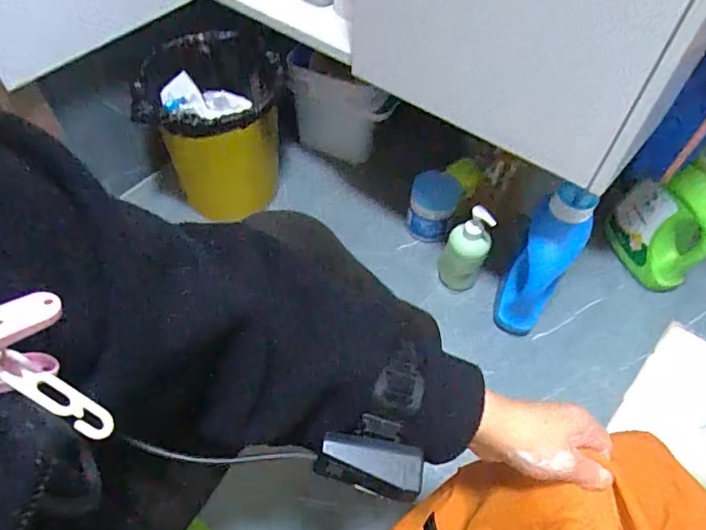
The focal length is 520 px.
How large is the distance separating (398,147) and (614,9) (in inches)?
16.79

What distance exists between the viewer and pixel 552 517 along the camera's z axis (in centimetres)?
40.1

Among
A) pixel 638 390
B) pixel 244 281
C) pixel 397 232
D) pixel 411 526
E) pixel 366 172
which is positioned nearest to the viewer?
pixel 244 281

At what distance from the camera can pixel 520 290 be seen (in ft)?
2.958

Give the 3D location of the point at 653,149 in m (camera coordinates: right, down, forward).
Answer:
(0.476, -0.180, 0.874)

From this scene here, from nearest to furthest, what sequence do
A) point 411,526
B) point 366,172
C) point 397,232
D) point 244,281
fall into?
point 244,281 → point 411,526 → point 397,232 → point 366,172

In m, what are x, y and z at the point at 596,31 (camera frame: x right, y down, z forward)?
(0.422, -0.403, 0.969)

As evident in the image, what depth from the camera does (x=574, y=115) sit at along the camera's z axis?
1.125 m

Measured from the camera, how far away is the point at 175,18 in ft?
3.127

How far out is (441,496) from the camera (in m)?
0.498

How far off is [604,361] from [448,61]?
636 mm

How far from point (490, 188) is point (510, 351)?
306mm

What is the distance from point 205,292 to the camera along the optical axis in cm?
38.2

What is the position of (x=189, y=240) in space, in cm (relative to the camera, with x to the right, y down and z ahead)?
(-11.1, -1.6, 34.3)

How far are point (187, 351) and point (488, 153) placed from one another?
2.382 feet

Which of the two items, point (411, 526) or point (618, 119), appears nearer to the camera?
point (411, 526)

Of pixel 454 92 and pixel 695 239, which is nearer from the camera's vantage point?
pixel 695 239

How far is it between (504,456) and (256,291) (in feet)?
0.730

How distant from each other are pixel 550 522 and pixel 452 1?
0.857 m

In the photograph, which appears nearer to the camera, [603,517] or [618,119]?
[603,517]

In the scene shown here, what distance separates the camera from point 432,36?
100.8 centimetres

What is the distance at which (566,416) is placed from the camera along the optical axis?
0.397m

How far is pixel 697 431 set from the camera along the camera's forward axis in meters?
0.889
